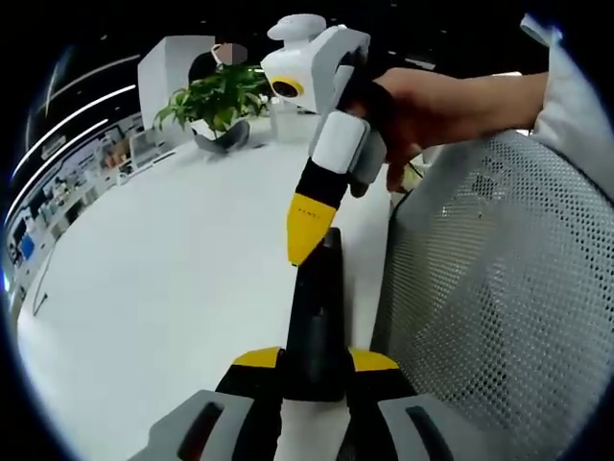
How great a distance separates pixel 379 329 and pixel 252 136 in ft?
2.496

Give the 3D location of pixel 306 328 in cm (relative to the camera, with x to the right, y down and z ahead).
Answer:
(-0.7, 5.2, 12.4)

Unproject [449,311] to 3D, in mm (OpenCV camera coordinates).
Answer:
(83, 40, 104)

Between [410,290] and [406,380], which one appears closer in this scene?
[406,380]

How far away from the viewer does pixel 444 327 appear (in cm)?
10.2

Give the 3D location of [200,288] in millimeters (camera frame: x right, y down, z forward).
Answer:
(-111, 38, 165)

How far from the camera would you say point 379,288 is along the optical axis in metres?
0.163

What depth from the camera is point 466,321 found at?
88 millimetres

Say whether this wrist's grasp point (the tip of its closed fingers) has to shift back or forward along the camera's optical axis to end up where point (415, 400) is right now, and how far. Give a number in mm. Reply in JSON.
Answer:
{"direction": "back", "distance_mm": 74}

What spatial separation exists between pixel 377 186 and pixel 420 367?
26.8cm

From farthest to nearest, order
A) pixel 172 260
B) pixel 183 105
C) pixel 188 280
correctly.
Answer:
1. pixel 183 105
2. pixel 172 260
3. pixel 188 280

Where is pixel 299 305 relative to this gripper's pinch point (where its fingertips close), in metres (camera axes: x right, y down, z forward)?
(-0.010, -0.010, 0.013)

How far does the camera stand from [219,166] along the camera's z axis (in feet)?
1.397

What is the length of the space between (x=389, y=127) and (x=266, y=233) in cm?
16.6

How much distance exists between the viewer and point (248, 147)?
1.769 ft

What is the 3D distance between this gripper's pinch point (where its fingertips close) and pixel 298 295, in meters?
0.028

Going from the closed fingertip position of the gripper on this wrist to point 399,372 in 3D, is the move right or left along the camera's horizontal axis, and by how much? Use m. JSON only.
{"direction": "right", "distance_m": 0.040}

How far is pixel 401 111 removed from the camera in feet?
0.319

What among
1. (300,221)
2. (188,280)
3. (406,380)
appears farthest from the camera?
(188,280)

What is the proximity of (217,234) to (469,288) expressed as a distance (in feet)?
0.827

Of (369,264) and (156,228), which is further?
(156,228)

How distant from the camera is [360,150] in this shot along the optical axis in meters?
0.091

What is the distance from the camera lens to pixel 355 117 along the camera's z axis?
83 mm

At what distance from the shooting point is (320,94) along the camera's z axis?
0.120 metres

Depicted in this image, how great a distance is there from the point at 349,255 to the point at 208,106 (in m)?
0.602

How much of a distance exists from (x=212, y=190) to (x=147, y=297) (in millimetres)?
230

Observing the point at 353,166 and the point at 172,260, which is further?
the point at 172,260
